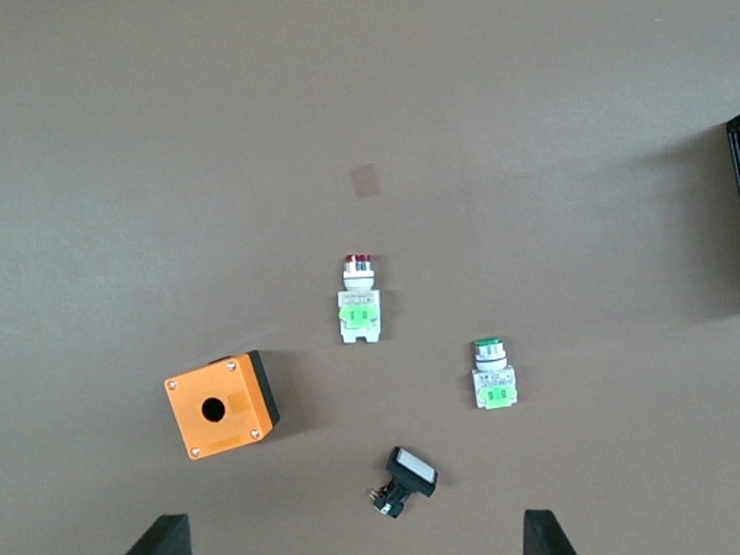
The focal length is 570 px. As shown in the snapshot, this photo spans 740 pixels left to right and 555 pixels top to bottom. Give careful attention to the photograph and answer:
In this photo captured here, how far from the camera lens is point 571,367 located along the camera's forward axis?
0.531 metres

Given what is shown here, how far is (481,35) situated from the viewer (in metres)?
0.536

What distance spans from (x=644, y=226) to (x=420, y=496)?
33.9 centimetres

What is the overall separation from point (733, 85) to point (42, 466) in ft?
2.535

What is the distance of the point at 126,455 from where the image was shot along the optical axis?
0.573m

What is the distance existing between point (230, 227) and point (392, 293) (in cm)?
17.0

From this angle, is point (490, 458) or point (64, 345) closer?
point (490, 458)

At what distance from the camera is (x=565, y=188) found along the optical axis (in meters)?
0.530

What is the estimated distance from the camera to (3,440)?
0.585 metres

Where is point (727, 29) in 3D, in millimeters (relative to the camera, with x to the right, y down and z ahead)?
(330, -228, 515)

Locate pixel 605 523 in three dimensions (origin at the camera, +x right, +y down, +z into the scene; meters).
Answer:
(0.231, 0.242, 0.528)

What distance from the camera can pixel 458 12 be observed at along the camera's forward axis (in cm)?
53.8

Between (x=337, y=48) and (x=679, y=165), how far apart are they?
341mm

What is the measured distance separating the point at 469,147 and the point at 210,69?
260 millimetres

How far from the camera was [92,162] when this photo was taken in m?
0.572

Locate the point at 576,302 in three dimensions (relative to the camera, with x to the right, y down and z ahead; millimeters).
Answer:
(197, 24, 530)

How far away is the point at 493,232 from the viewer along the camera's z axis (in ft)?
1.762

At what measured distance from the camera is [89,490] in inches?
22.71

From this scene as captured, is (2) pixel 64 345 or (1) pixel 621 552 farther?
(2) pixel 64 345

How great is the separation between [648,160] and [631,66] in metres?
0.089
